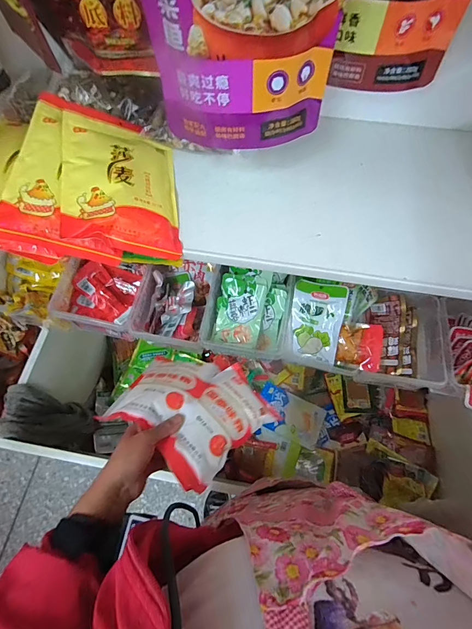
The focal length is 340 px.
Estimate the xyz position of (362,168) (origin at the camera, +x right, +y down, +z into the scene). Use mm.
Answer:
(190, -219, 503)

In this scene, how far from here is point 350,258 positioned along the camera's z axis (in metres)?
0.456

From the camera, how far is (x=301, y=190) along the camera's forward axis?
504 mm

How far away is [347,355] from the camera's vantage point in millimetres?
620

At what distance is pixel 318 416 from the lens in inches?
47.26

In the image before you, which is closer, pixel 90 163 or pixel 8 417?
pixel 90 163

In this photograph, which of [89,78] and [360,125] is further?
[360,125]

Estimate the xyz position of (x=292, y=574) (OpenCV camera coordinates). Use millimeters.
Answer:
(34, 155, 200)

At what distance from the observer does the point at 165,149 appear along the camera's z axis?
0.509 metres

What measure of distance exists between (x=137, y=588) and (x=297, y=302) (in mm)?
521

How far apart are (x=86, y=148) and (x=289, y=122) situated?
265mm

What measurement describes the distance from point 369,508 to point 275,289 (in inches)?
17.70

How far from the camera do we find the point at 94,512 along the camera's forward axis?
1.149ft

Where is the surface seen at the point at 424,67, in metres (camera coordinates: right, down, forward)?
(0.240, -0.314, 0.427)

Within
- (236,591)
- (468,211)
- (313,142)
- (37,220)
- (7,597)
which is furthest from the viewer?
(313,142)

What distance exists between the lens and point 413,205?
47.4 centimetres

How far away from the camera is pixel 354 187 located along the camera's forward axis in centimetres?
49.8

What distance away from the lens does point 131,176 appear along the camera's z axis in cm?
43.6

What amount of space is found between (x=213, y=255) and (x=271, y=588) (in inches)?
13.65

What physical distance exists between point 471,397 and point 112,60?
0.748 metres

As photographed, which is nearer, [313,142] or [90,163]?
[90,163]

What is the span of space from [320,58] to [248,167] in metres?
0.172

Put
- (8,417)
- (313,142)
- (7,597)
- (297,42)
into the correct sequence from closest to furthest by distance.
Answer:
(7,597) → (297,42) → (313,142) → (8,417)
